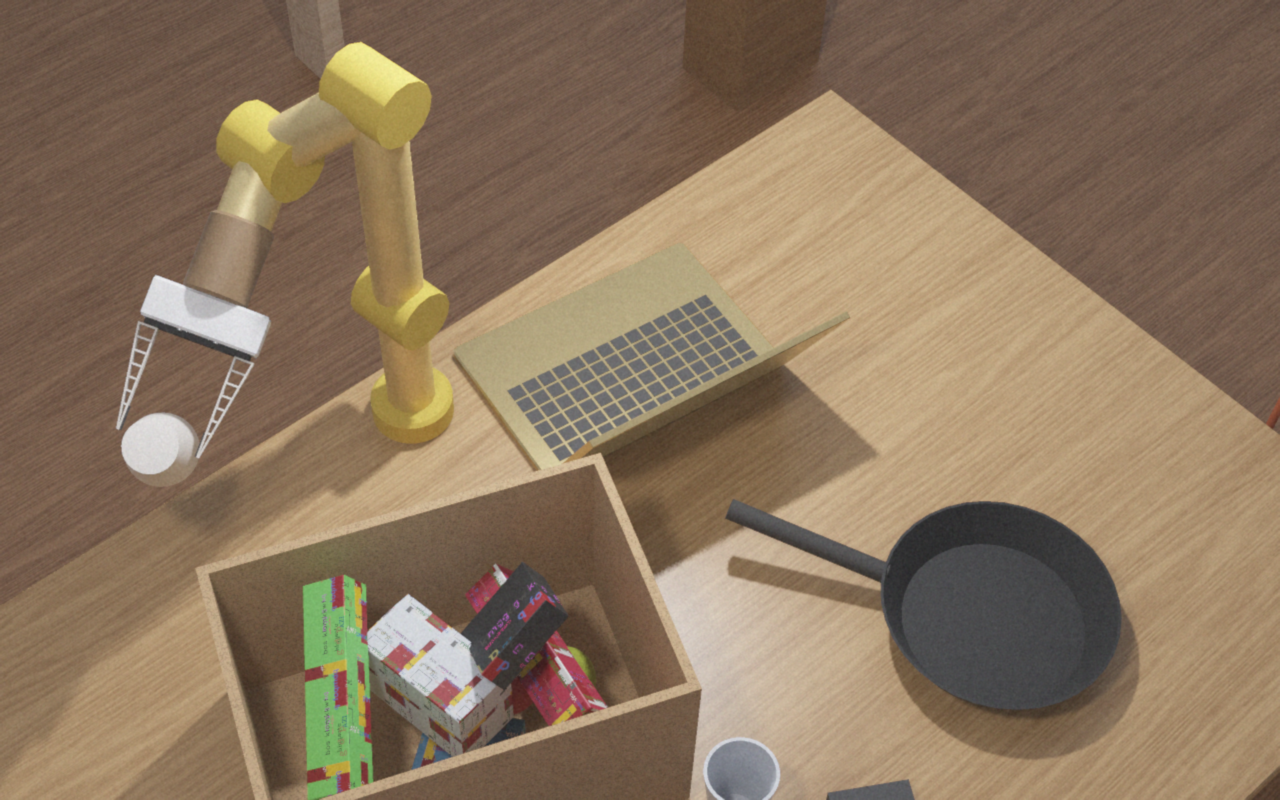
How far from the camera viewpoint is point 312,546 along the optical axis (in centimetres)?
163.2

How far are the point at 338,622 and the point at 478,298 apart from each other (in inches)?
60.15

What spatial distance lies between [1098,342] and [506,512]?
76.8 cm

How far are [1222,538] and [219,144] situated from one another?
1.099 m

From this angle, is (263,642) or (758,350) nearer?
(263,642)

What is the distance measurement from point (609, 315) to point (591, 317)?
0.068 ft

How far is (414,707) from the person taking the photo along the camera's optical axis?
5.362 ft

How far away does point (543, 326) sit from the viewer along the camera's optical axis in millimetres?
2054

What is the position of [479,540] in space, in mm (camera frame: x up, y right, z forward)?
(-133, -152, 1722)

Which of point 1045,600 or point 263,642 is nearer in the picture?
point 263,642

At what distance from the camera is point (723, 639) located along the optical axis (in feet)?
6.011

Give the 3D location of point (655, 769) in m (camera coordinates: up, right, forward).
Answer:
(-0.335, 0.014, 1.649)

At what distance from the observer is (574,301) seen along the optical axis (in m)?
2.077

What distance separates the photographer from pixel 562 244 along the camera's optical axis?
3.160 m

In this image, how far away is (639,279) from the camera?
2099mm

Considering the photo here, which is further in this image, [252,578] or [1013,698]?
[1013,698]

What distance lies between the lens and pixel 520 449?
1966mm
